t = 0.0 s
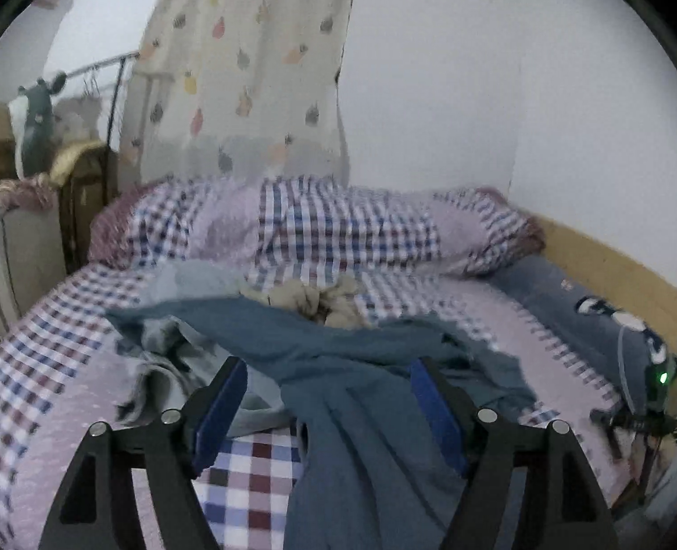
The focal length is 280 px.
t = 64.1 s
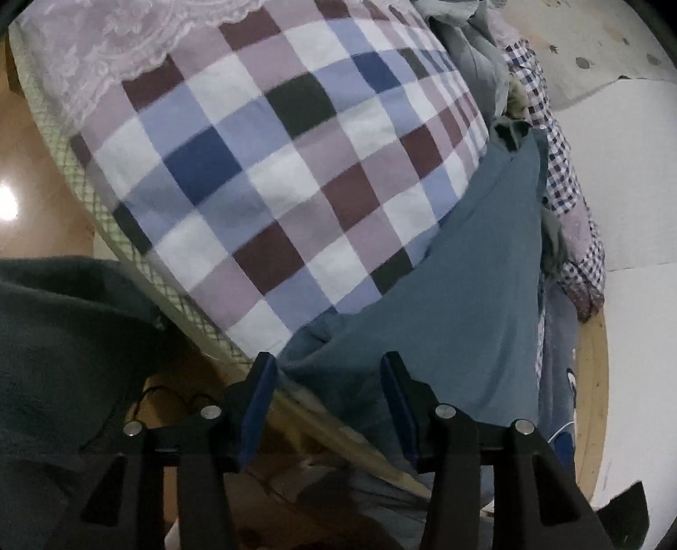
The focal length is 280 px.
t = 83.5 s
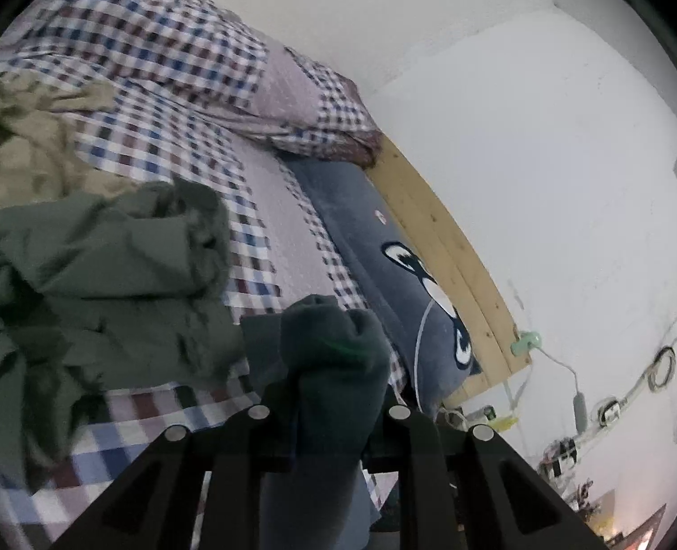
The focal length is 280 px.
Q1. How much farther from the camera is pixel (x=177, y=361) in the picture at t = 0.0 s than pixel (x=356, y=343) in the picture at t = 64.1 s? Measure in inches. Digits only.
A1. 9.2

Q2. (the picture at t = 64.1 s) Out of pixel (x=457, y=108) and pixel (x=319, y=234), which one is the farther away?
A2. pixel (x=457, y=108)

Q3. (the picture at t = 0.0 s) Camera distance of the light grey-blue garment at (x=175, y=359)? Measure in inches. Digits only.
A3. 14.3

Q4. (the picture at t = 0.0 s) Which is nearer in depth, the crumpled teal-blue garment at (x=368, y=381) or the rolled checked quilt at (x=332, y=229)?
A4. crumpled teal-blue garment

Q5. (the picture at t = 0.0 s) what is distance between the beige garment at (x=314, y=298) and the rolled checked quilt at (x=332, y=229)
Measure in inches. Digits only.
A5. 16.3

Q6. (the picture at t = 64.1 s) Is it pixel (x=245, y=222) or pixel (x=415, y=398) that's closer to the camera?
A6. pixel (x=415, y=398)

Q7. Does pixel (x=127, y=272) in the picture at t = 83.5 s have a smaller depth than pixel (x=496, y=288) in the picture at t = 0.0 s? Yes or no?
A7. yes

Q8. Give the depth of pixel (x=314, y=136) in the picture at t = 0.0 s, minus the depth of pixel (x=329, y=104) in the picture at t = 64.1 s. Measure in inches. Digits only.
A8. 42.9

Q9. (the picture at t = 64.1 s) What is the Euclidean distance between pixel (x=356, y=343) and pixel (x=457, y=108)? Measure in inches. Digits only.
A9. 7.6

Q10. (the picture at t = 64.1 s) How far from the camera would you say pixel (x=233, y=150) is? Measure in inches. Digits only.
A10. 3.8

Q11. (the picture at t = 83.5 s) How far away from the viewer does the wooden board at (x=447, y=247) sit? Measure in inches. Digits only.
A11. 40.4

